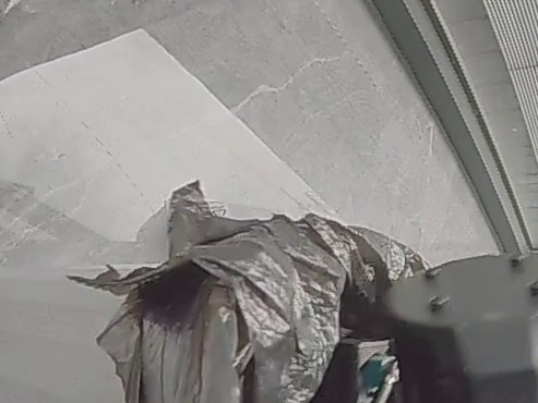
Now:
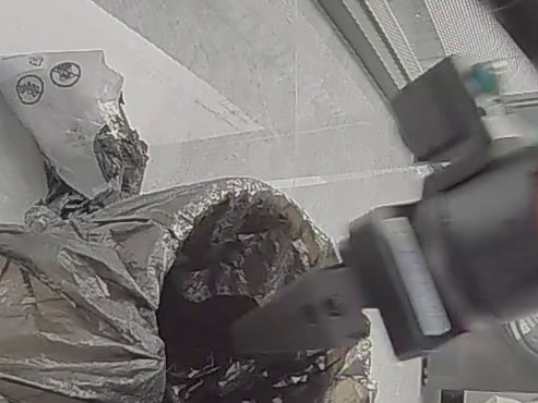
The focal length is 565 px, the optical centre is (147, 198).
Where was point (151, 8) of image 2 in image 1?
[311, 150]
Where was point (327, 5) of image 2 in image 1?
[458, 144]
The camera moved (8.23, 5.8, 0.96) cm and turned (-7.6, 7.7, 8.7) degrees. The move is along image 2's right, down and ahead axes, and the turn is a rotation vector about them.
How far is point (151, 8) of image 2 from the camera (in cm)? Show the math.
In image 1: (311, 150)
Lens distortion: too large to triangulate
Depth ≈ 63.6 cm
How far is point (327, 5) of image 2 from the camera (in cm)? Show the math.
In image 1: (458, 144)
Lens distortion: too large to triangulate
Depth ≈ 110.9 cm
